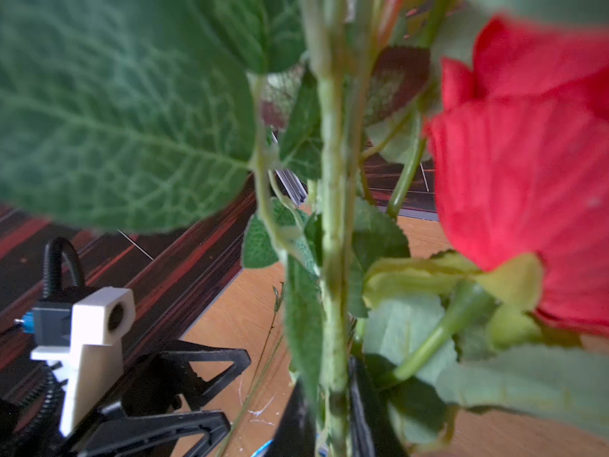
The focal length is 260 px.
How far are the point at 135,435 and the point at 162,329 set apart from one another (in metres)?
0.616

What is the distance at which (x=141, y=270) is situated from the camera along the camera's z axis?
0.659 m

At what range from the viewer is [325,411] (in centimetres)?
8.5

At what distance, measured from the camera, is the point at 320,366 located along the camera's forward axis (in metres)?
0.079

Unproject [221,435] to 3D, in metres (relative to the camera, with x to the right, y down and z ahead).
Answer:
(-0.056, 0.133, 0.183)

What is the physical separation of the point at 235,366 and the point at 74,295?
0.138 m

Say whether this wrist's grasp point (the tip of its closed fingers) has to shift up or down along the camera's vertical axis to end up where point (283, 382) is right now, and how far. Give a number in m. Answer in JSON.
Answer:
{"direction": "down", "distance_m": 0.192}

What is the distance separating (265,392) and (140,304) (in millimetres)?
418

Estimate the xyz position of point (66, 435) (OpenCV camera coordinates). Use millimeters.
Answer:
(-161, 131, 190)

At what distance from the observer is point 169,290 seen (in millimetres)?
709

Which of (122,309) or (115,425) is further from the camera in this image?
(122,309)

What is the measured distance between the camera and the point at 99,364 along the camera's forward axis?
8.18 inches

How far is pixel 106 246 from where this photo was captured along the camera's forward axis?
60.8 cm

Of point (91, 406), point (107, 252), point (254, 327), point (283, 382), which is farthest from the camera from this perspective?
point (107, 252)

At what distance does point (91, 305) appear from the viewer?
0.190 m

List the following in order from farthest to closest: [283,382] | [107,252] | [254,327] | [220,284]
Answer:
[220,284]
[107,252]
[254,327]
[283,382]

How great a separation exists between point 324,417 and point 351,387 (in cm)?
1.8

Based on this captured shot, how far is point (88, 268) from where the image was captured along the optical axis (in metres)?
0.596

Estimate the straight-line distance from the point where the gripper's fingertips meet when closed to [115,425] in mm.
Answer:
170

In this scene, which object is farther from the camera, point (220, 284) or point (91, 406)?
point (220, 284)

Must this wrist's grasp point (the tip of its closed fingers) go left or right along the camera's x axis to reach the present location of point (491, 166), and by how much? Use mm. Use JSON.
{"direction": "right", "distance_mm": 31}

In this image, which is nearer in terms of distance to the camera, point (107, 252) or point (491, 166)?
point (491, 166)

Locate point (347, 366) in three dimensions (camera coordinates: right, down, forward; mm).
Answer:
(15, 43, 85)

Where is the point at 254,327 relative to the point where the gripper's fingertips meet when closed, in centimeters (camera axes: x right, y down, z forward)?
(-11.2, 14.7, 46.4)

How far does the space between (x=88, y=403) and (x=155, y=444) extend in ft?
0.211

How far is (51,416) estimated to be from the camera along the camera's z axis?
0.208 m

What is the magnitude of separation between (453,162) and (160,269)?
2.466 feet
